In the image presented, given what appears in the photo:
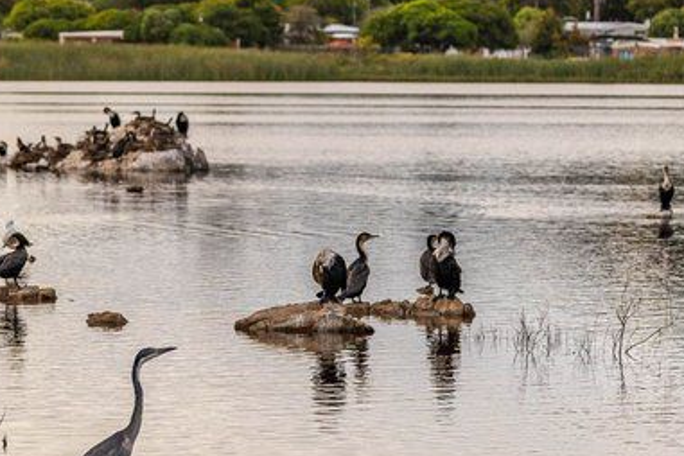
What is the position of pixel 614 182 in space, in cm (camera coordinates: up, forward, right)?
(141, 6290, 845)

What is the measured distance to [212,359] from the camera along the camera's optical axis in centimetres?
2668

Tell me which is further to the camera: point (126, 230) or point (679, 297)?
point (126, 230)

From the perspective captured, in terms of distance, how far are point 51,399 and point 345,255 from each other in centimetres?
1737

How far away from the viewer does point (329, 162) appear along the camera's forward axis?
72.2 m

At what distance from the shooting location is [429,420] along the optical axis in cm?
2247

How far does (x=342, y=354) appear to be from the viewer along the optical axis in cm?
2720

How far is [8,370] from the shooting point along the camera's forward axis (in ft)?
84.0

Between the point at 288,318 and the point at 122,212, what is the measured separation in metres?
22.8

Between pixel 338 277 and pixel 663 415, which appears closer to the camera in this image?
pixel 663 415

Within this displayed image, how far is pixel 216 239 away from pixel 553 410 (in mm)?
21447

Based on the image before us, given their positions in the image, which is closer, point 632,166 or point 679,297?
point 679,297

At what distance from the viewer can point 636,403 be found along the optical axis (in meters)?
23.6

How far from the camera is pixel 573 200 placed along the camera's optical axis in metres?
55.7

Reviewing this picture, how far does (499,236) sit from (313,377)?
20.4 meters

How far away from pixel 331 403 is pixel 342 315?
5.65 meters

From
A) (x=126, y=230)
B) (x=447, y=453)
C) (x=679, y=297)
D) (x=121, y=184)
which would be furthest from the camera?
(x=121, y=184)

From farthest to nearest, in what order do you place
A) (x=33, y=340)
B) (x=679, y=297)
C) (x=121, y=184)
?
(x=121, y=184) > (x=679, y=297) > (x=33, y=340)

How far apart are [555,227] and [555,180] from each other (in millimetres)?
15753

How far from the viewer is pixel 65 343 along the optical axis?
28.2m

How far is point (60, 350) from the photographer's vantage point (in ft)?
90.1

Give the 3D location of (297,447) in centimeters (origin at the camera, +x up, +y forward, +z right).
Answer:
(-227, 2072, -46)

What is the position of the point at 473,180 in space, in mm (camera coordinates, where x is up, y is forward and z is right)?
(1477, 62977, 4075)
